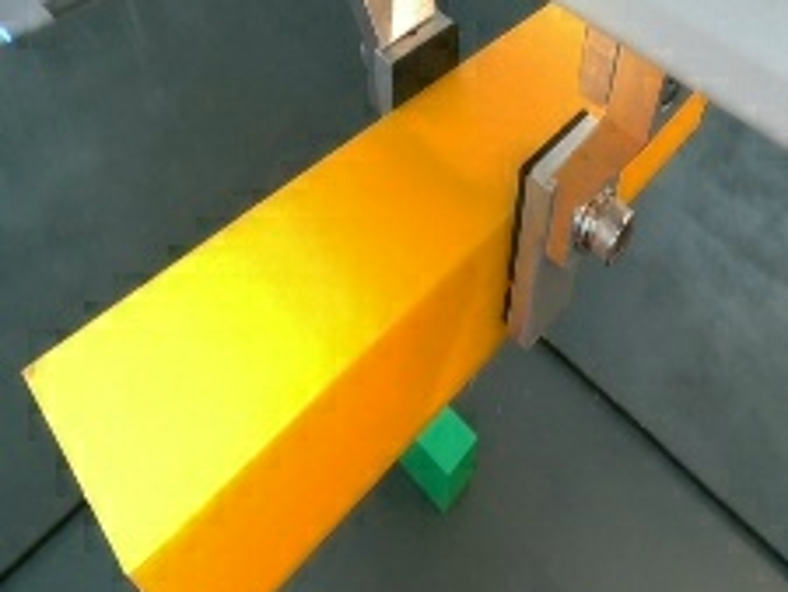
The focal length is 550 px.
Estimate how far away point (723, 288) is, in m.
0.392
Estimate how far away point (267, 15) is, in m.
0.427
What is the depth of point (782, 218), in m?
0.361
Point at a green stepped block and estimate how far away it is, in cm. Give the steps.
Location: (439, 460)
Opposite edges: (420, 485), (472, 433)
Apparent size = sqrt((472 - 420)^2 + (485 - 433)^2) = 74 px
Actual size: about 4.8 cm
Distance = focal length * actual size / apparent size = 550 * 4.8 / 74 = 35.7 cm
